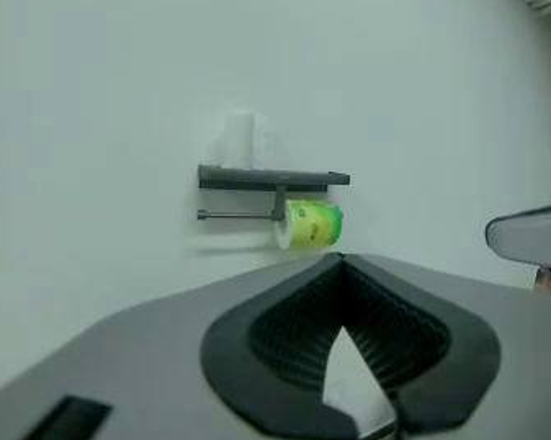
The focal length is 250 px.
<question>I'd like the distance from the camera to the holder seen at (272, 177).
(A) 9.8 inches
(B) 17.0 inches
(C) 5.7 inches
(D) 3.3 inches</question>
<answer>B</answer>
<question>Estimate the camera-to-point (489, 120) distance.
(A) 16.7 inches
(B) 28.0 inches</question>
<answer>B</answer>
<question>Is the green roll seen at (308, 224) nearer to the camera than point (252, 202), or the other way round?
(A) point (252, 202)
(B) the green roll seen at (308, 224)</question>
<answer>B</answer>
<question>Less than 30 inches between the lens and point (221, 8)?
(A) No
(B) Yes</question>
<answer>B</answer>
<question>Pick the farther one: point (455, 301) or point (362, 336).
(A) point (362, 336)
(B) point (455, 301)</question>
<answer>A</answer>
